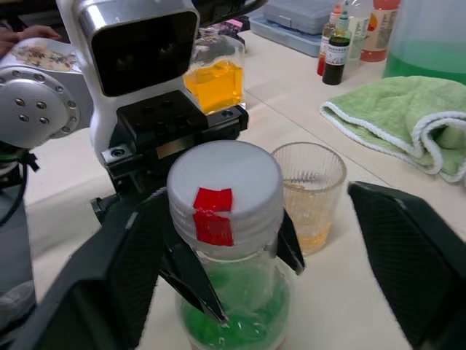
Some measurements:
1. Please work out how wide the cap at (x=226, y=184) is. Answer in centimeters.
The cap at (x=226, y=184): about 3.6 cm.
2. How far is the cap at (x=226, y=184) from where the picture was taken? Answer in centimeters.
8.9 cm, roughly.
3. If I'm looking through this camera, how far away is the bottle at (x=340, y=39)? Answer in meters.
Its depth is about 0.517 m.
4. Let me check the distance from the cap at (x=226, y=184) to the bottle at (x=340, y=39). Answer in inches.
Around 20.8 in, point to point.
